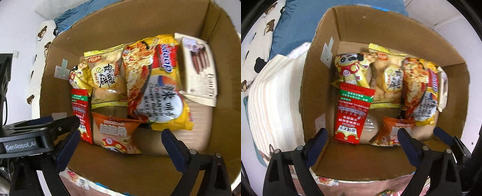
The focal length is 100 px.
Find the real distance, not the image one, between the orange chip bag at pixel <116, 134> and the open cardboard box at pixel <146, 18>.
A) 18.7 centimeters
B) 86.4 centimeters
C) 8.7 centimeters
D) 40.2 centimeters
A)
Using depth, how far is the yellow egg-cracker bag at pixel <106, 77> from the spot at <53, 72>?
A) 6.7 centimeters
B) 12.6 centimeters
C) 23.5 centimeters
B)
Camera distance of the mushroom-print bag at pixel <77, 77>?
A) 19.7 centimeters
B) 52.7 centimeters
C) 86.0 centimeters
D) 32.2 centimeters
A)
